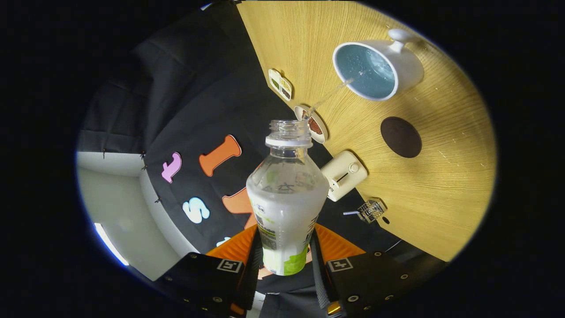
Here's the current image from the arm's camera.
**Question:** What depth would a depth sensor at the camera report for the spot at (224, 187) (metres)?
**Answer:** Around 0.781 meters

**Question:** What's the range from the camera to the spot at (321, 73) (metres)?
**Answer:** Around 0.278 meters

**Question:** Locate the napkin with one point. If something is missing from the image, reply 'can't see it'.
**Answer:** can't see it

